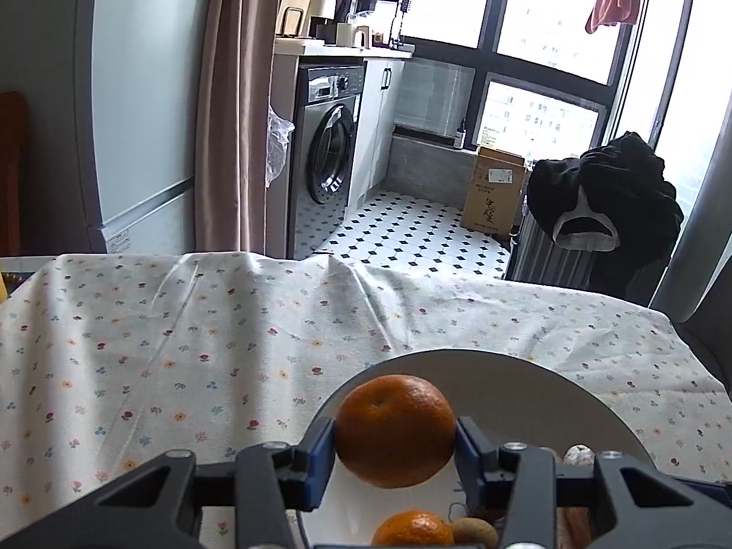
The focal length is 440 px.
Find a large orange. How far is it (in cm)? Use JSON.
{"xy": [394, 432], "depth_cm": 12.3}
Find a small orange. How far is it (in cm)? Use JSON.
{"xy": [407, 529], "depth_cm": 17.8}
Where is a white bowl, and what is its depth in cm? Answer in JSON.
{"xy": [519, 400], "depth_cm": 27.7}
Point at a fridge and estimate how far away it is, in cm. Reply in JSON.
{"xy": [91, 17], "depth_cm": 49.3}
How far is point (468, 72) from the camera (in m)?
2.356
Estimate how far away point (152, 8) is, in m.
0.619
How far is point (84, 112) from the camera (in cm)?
59.8
